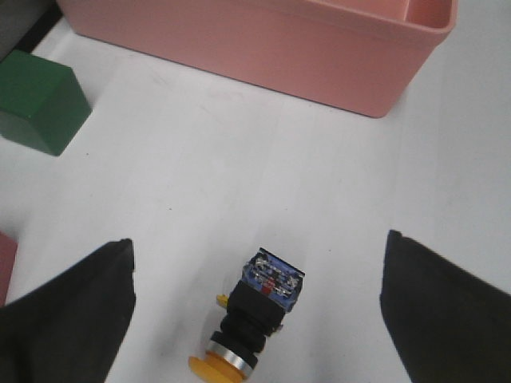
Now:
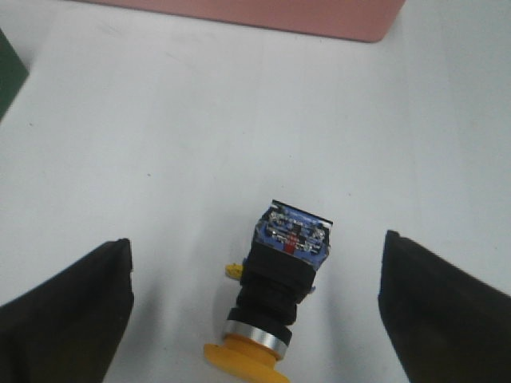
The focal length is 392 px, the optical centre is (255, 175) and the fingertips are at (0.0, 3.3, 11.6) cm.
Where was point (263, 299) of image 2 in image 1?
[239, 329]
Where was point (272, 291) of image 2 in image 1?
[247, 323]
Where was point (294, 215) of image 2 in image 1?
[275, 263]
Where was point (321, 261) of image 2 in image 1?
[290, 305]
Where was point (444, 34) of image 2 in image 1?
[441, 118]
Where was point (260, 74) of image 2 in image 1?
[274, 134]
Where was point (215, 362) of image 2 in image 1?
[196, 372]
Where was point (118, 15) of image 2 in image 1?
[168, 69]
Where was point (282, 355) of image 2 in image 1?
[248, 376]
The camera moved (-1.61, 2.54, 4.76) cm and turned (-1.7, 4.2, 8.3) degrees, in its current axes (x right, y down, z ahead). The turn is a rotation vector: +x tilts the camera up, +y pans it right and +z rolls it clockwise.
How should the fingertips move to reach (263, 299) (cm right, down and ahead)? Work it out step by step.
Match in image 1: (239, 329)
Lens distortion: small
Without the rotation = (239, 329) rotated by (1.7, -4.2, -8.3) degrees = (232, 319)
Shift in x = 232 - 263 = -31 px
Pixels from centre = 232 - 255 = -23 px
Depth = (focal length · move right - pixels from centre · move ahead) / shift = (392 · (-1.61) - (-23) · 4.76) / (-31) = (-631.12 - (-109.48)) / (-31) = -521.64 / (-31) = 16.8 cm
Right of the camera = (x - centre x) · depth / focal length = (263 - 255) · 16.8 / 392 = 0.3 cm
Down from the camera = (y - centre y) · depth / focal length = (299 - 175) · 16.8 / 392 = 5.3 cm
Offset = (right, down, depth) - fingertips = (0.3, 5.3, 16.8) - (0.0, 3.3, 11.6) = (0.3, 2.0, 5.2) cm
Between the fingers? no
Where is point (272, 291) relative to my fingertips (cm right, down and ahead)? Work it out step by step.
Match in image 1: (247, 323)
Lens distortion: small
Without the rotation = (247, 323) rotated by (1.7, -4.2, -8.3) degrees = (239, 312)
Shift in x = 239 - 272 = -33 px
Pixels from centre = 239 - 255 = -16 px
Depth = (focal length · move right - pixels from centre · move ahead) / shift = (392 · (-1.61) - (-16) · 4.76) / (-33) = (-631.12 - (-76.16)) / (-33) = -554.96 / (-33) = 16.8 cm
Right of the camera = (x - centre x) · depth / focal length = (272 - 255) · 16.8 / 392 = 0.7 cm
Down from the camera = (y - centre y) · depth / focal length = (291 - 175) · 16.8 / 392 = 5.0 cm
Offset = (right, down, depth) - fingertips = (0.7, 5.0, 16.8) - (0.0, 3.3, 11.6) = (0.7, 1.7, 5.2) cm
Between the fingers? no
